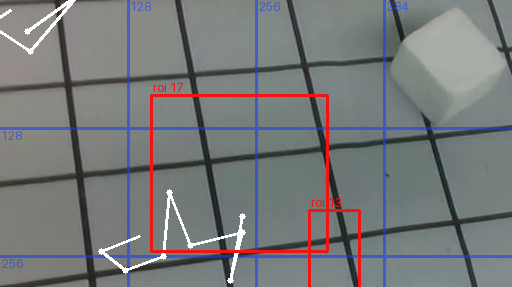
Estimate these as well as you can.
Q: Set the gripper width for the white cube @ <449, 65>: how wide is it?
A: ~43 millimeters
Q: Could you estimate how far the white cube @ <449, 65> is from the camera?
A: ~355 millimeters
